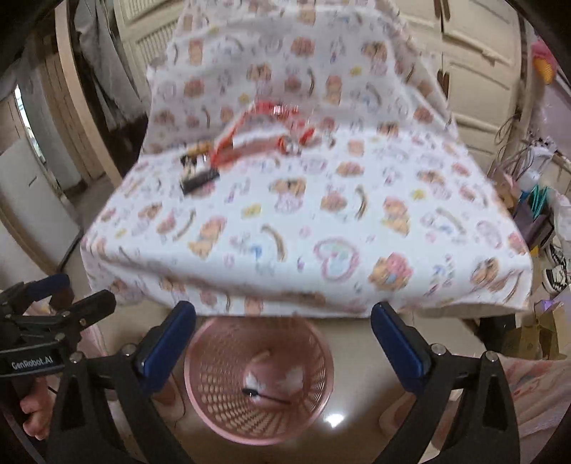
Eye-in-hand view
Input: So how far away from us is the glossy floor tile at (x=333, y=420) in this picture? [cm] A rough figure will do.
Output: 36
Input: Ranking the surface at (x=262, y=53) and the surface at (x=411, y=333) by distance from the camera, which comes out farther?
Output: surface at (x=262, y=53)
Input: Need the farther of the surface at (x=372, y=290) and the surface at (x=230, y=328) from the camera.
Output: surface at (x=230, y=328)
